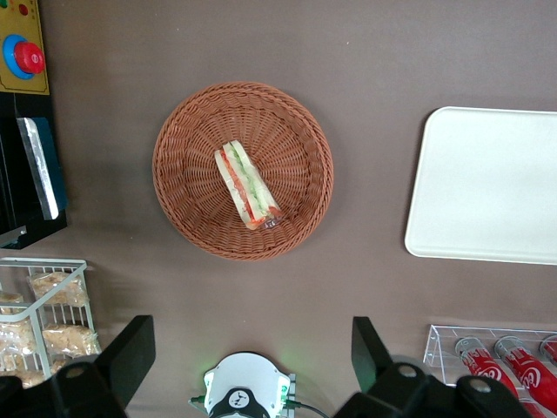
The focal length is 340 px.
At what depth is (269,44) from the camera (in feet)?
1.73

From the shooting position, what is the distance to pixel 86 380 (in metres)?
0.10

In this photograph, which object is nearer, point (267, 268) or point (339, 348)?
point (267, 268)

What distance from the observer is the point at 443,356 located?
0.70 m

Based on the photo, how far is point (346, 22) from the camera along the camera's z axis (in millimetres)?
513

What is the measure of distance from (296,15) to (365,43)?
114 mm

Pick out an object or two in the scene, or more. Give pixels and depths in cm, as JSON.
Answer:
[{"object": "tray", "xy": [483, 187], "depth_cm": 58.1}, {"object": "sandwich", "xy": [246, 185], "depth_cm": 51.0}, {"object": "basket", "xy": [183, 131], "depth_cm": 55.0}, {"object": "bottle rack", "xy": [493, 353], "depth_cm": 68.3}]

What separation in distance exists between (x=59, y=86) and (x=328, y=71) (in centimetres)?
45.0

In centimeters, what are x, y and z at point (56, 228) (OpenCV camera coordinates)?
(-39.9, 2.7, 59.5)

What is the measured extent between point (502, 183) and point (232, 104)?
47.6 cm

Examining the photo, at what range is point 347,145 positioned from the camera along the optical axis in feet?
1.88

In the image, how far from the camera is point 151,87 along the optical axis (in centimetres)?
55.9

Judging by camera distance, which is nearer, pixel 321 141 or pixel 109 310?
pixel 321 141

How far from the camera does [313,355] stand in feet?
2.37

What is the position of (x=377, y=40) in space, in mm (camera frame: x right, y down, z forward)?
(149, -267, 519)

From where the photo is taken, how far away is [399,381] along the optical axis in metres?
0.10

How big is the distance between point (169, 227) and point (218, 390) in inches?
13.05

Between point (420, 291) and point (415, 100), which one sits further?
point (420, 291)
